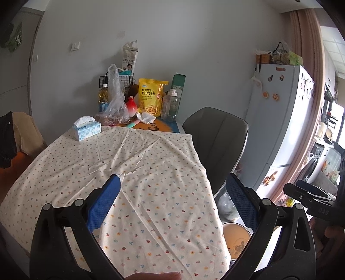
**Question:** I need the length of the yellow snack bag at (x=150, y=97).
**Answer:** 24.5 cm

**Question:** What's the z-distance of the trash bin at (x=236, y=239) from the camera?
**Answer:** 54.5 cm

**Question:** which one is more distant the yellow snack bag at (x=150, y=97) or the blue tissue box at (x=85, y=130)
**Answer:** the yellow snack bag

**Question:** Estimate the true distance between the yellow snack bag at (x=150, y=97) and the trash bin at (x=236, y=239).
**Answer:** 109.6 cm

